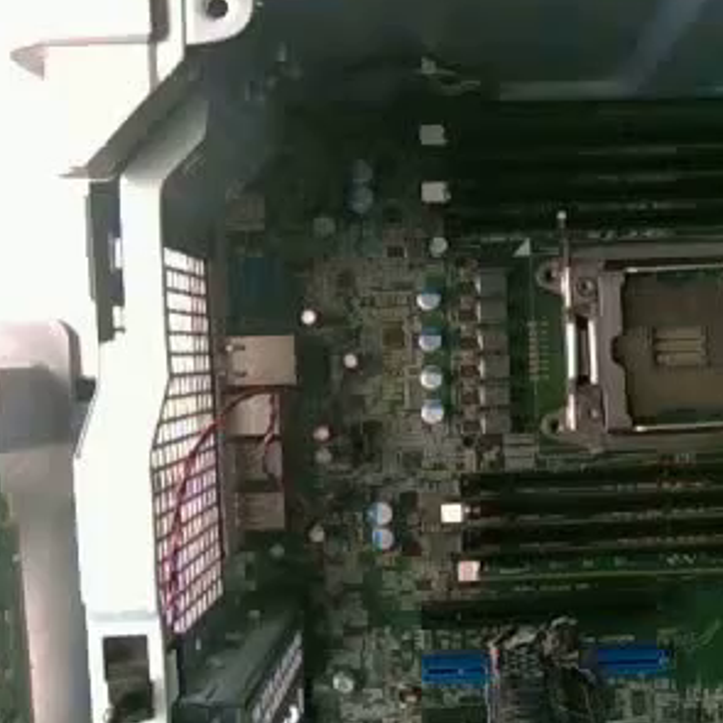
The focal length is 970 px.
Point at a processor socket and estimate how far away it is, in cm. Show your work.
Position in the image: (677, 327)
Edge pixels: (671, 245), (678, 434)
Span in pixels = √((678 − 671)² + (434 − 245)²) = 189 px
Physical span ≈ 7.0 cm
Depth = focal length × physical span / span in pixels = 970 × 7.0 / 189 = 35.9 cm
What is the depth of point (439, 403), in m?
0.352
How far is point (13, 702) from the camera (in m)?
0.341
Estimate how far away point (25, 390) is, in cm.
34.5
